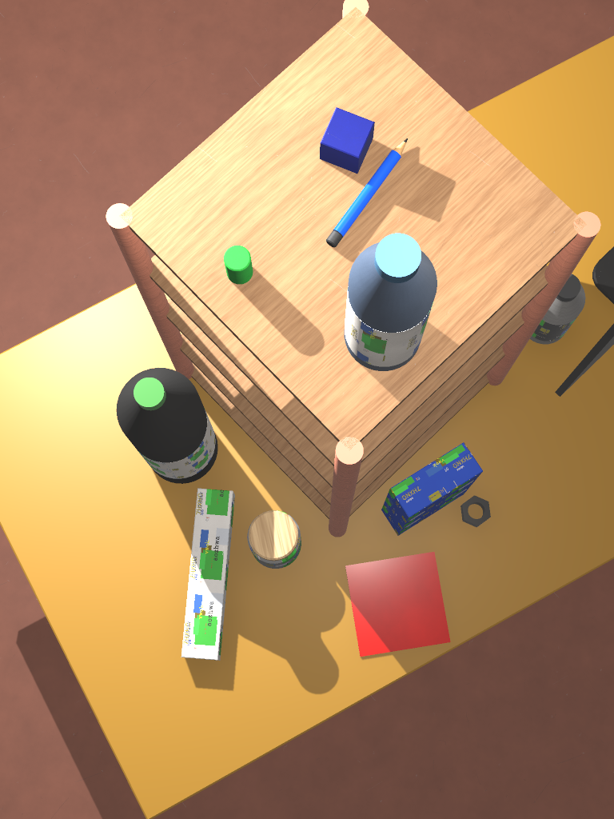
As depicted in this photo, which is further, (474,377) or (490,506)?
(490,506)

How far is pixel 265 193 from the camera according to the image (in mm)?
1026

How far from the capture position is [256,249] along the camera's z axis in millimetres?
1016

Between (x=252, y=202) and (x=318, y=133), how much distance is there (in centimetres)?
8.2

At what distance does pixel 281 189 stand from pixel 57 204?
1377 mm

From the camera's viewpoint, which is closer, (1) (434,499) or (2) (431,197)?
(2) (431,197)

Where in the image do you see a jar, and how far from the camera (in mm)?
[274, 539], 1407 mm

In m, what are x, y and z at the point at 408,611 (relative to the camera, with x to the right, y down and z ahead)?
(0.120, 0.239, 1.482)

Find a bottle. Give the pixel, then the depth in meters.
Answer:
[168,425], 1.266 meters

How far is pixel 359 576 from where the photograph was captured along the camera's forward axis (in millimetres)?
1491

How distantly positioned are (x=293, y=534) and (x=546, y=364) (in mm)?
393

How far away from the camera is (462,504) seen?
1495 millimetres

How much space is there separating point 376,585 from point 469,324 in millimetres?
562

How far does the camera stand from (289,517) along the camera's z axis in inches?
55.59

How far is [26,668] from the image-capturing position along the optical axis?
214.2 centimetres

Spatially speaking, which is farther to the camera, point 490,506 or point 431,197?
point 490,506

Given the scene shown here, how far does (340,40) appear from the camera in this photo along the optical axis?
1.05 m

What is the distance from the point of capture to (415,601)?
1.49 meters

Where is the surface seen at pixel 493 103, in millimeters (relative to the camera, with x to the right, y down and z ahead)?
(242, -396, 1619)
